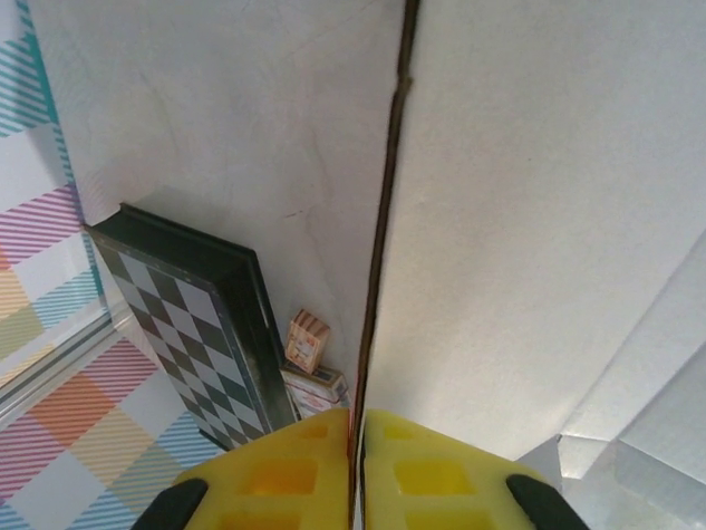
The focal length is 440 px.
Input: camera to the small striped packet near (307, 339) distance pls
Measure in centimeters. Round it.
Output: Approximately 34 centimeters.
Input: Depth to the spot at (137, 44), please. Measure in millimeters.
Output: Approximately 275 millimeters.
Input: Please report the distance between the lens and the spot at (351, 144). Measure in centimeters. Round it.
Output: Approximately 23 centimeters.
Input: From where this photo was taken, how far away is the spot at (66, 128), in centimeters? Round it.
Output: Approximately 40 centimeters.
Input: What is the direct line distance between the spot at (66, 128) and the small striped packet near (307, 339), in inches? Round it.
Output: Approximately 12 inches.
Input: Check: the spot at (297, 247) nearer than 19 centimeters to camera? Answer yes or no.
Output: No.
